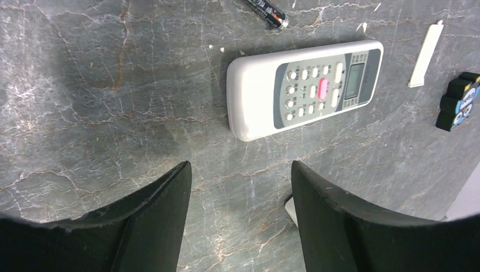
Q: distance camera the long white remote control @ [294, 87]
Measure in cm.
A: Somewhere near 16.2 cm.
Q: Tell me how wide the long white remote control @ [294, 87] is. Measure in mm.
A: Around 54 mm, I'd say.
